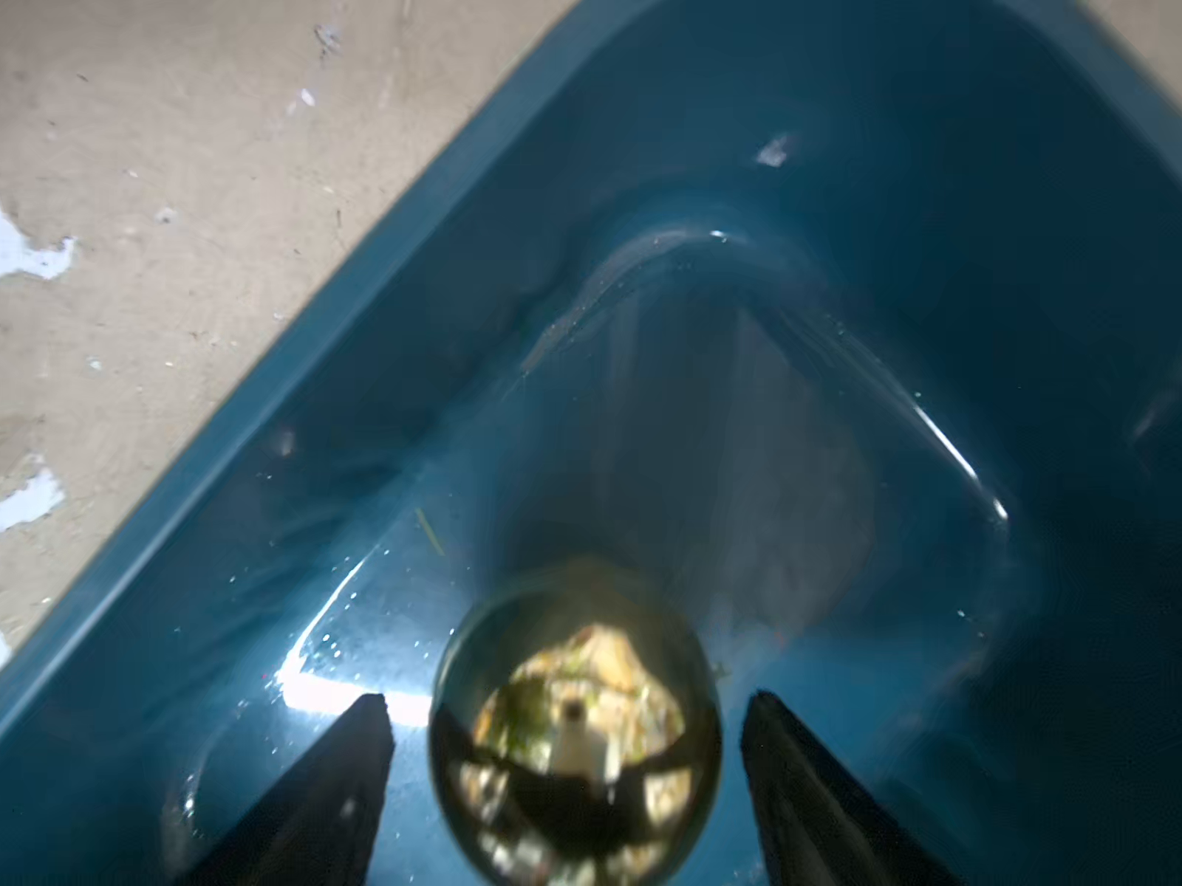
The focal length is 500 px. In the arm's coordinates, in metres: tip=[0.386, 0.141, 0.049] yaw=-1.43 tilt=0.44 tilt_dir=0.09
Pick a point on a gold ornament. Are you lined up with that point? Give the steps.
Gold ornament: at (577, 727)
Where the gripper would land: (567, 725)
Gap right in the picture ≈ 0.001 m
Gap up in the picture ≈ 0.006 m
Picture right, in the arm's axes = (cos(yaw), sin(yaw)) = (cos(-1.43), sin(-1.43)) = (0.140, -0.990)
Picture up, in the arm's axes = (-sin(yaw), cos(yaw)) = (0.990, 0.140)
Move = gap right × picture right + gap up × picture up = 0.001 × (0.140, -0.990) + 0.006 × (0.990, 0.140) = (0.006, 0.000) m
Goal = tip + move = (0.386, 0.141) + (0.006, 0.000) = (0.392, 0.141) m
Length of the move = √(0.006² + 0.000²) = 0.006 m
Lined up (within 0.02 m)? 0.006 < 0.02, so yes
